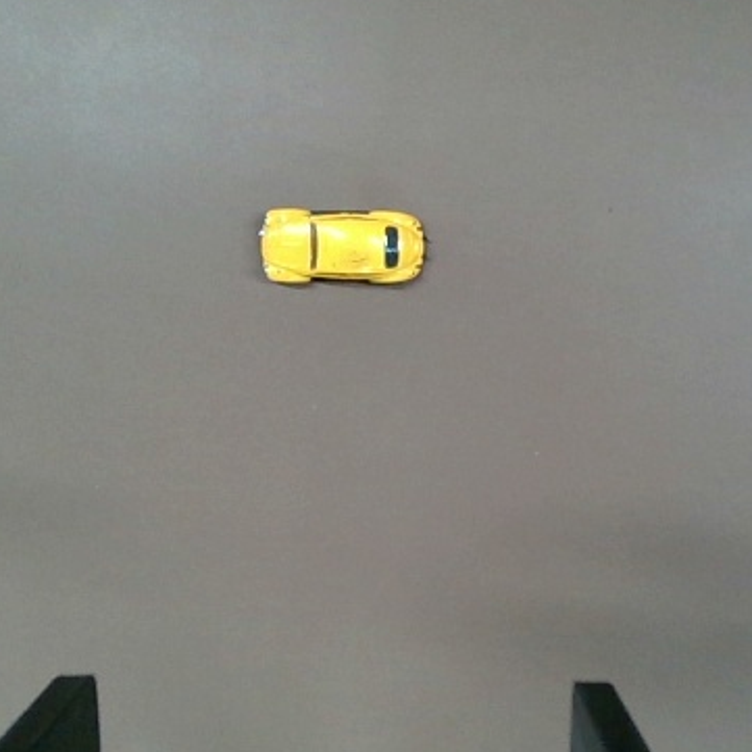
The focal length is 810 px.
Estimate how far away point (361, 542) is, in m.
0.583
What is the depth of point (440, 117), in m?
0.529
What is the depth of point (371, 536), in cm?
58.2
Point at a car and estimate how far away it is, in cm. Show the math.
Pixel: (378, 246)
Opposite edges: (261, 246), (425, 246)
Apparent size = 425 − 261 = 164 px
Physical size ≈ 10.7 cm
Depth = focal length × physical size ÷ apparent size = 810 × 10.7 ÷ 164 = 52.8 cm
